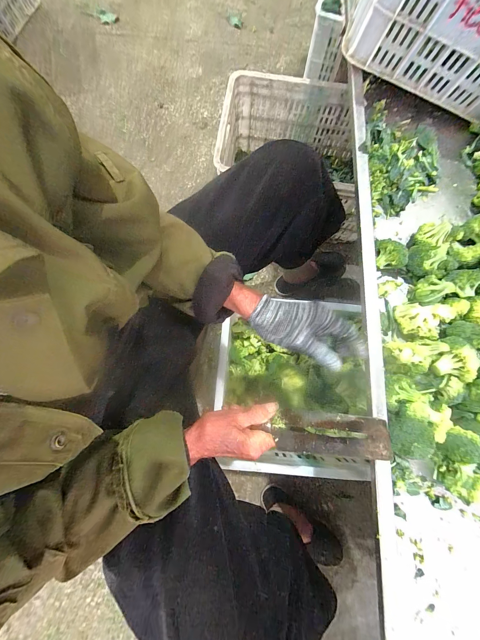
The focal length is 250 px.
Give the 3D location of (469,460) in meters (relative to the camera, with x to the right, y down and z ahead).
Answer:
(0.314, 0.193, 0.340)

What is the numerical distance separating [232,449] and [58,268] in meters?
0.28

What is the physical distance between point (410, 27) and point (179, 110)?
0.81m

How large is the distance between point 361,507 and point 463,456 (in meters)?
0.45

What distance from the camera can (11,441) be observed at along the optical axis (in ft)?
0.53

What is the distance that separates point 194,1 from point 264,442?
4.981 feet

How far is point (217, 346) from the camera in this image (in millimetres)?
805

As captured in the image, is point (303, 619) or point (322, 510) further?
point (322, 510)

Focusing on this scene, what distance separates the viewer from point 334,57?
31.75 inches

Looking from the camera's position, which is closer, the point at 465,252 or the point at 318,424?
the point at 318,424

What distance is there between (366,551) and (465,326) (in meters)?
0.67

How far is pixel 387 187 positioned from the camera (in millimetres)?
470

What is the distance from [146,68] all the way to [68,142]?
122.9cm

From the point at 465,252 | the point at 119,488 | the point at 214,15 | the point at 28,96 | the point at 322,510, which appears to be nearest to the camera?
the point at 28,96

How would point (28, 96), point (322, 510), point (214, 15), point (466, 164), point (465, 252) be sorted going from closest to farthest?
point (28, 96)
point (465, 252)
point (466, 164)
point (322, 510)
point (214, 15)

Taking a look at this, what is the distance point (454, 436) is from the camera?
354mm

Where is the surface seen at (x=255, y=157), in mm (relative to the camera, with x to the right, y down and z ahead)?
(25, -258, 394)

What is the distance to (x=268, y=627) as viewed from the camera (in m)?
0.29

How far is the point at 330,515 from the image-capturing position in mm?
670

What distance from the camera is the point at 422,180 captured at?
0.47m

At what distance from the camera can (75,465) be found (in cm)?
30.0

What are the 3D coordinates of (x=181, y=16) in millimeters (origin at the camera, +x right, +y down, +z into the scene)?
(-223, -1164, 952)
